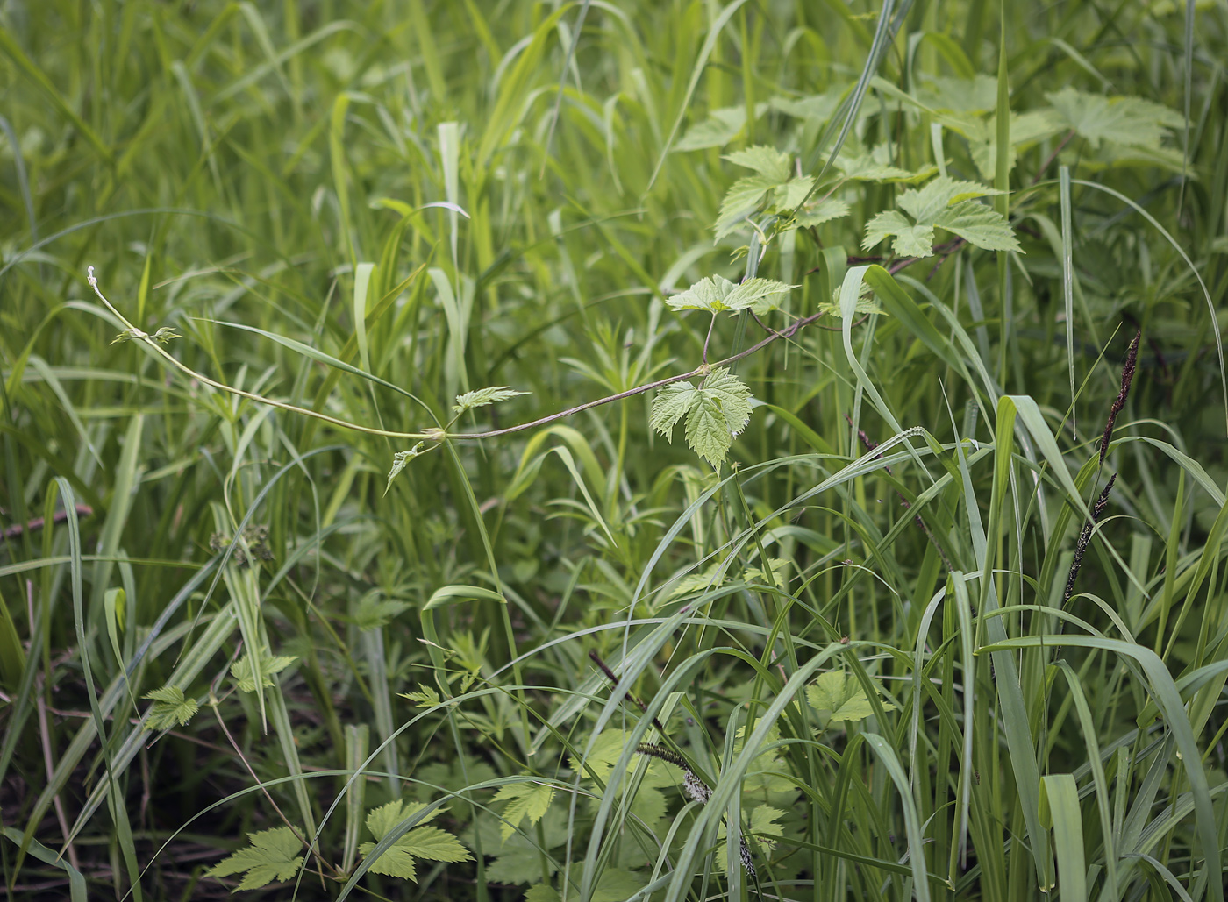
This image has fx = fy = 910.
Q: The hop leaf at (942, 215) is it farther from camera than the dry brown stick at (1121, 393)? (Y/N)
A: Y.
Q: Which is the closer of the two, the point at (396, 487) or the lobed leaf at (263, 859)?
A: The lobed leaf at (263, 859) is closer.
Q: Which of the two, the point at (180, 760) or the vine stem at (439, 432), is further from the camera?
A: I'd go with the point at (180, 760).
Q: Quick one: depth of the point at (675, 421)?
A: The camera is 53.4 centimetres from the point at (675, 421).
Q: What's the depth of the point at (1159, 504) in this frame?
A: Estimated at 74.2 centimetres.
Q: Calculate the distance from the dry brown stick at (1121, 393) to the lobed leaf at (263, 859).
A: My estimate is 60.1 centimetres.
